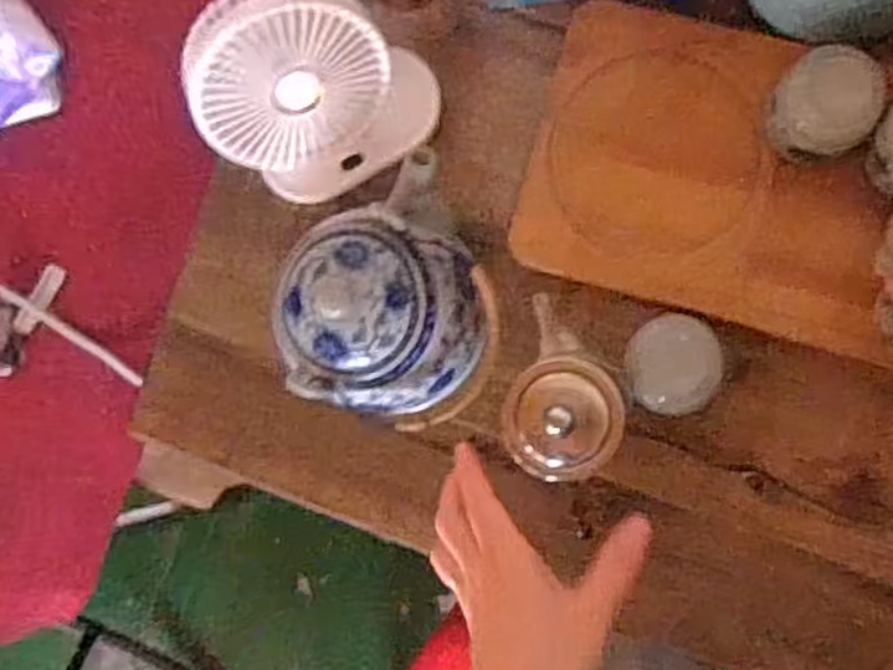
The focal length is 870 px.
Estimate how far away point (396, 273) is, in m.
0.529
